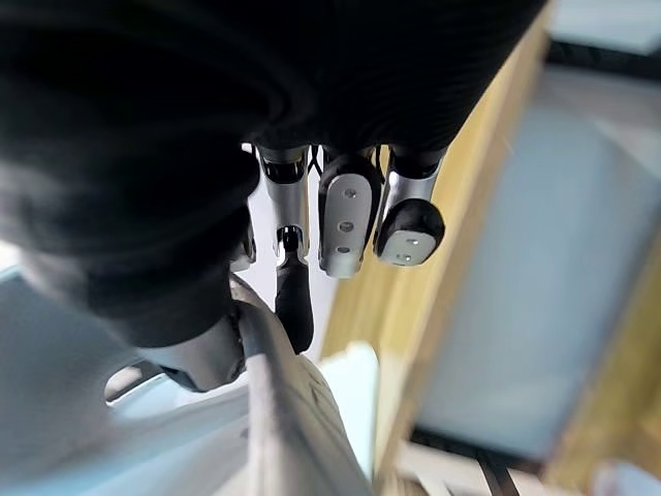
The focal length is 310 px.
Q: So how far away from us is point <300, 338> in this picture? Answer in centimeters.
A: 11 centimeters
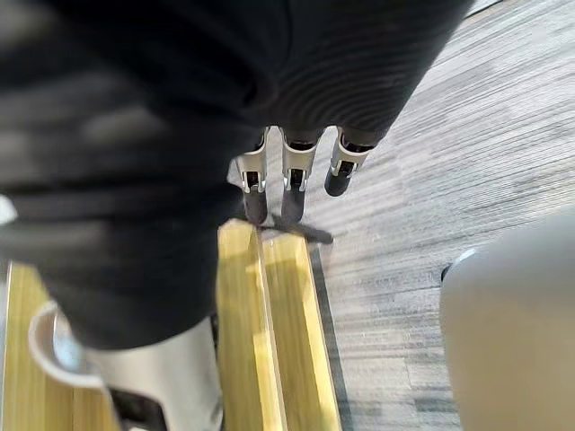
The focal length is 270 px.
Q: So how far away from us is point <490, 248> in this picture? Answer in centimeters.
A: 13 centimeters
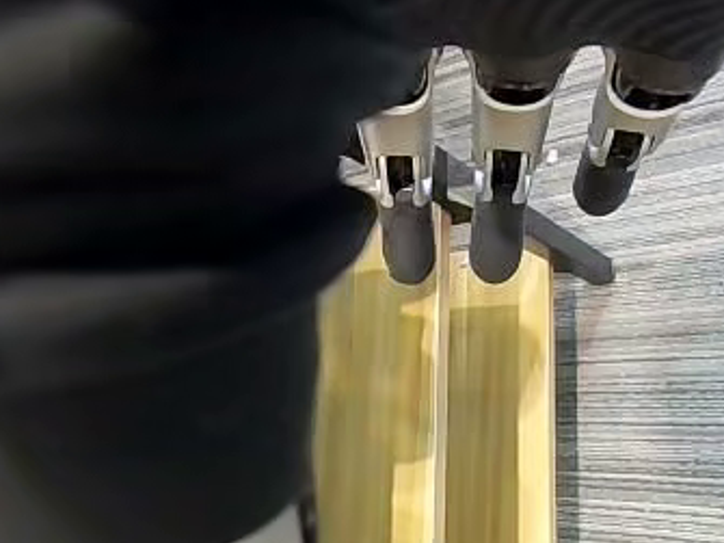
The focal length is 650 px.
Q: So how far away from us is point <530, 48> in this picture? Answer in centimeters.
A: 8 centimeters
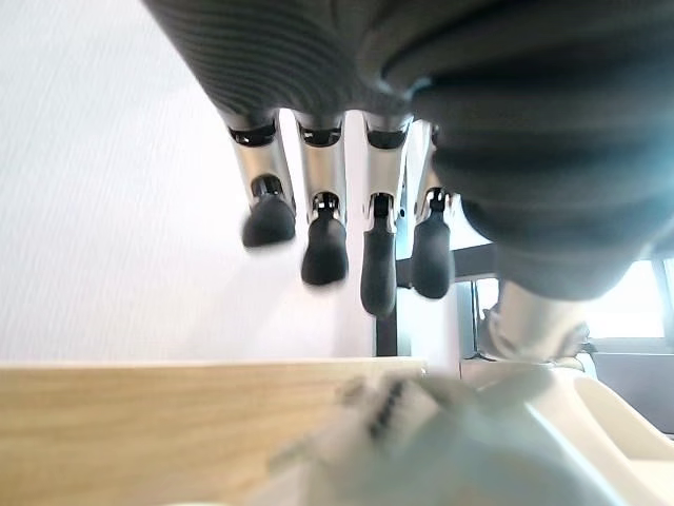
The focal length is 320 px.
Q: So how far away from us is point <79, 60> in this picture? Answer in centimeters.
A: 13 centimeters
